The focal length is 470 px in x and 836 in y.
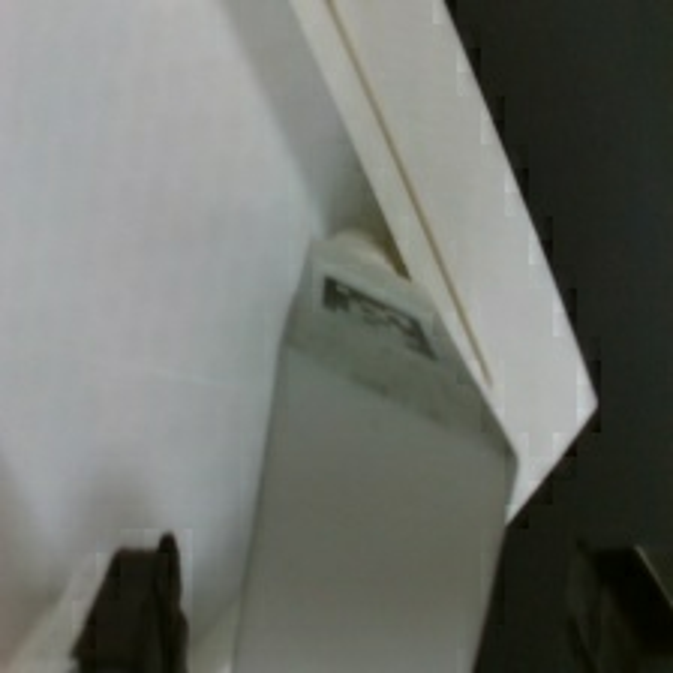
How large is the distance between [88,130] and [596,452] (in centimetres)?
16.8

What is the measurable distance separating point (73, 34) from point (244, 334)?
0.225 ft

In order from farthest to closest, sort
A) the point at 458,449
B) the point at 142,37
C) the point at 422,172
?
the point at 142,37 > the point at 422,172 > the point at 458,449

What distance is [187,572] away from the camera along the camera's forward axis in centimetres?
15.9

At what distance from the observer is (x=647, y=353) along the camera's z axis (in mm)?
151

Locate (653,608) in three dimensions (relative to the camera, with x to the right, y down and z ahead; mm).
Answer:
(47, 24, 72)

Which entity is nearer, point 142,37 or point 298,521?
point 298,521

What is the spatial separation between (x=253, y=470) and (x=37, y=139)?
85 millimetres

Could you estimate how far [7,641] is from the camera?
0.16 m

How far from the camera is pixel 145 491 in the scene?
0.509 ft

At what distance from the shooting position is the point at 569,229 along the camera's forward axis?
0.15 meters

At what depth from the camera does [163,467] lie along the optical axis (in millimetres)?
154

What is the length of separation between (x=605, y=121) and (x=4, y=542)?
0.20 m

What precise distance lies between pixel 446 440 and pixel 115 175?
12.0 cm

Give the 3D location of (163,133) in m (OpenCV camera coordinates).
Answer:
(-0.053, -0.033, 0.141)

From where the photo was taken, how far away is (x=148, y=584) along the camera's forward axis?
7.4 cm

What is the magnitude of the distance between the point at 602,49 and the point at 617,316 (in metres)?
0.05

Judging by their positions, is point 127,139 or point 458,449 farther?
point 127,139

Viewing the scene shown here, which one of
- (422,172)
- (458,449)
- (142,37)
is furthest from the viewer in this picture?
(142,37)

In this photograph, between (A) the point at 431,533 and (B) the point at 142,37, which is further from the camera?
(B) the point at 142,37

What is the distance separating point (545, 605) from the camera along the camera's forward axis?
0.16 metres

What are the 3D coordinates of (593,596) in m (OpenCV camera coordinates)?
(0.041, 0.024, 0.078)

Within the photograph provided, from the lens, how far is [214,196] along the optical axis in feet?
0.47
